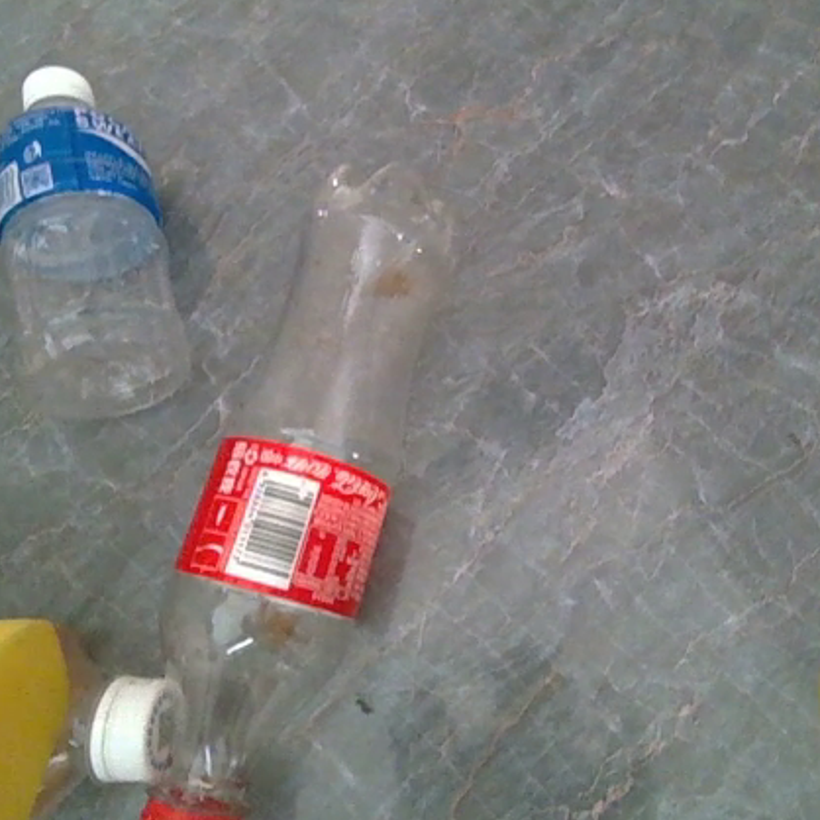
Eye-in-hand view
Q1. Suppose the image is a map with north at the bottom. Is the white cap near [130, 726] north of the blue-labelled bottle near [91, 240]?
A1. Yes.

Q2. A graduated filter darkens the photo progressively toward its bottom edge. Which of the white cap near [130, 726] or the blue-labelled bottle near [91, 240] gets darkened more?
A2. The white cap.

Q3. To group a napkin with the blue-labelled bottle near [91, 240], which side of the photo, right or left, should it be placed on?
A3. Left.

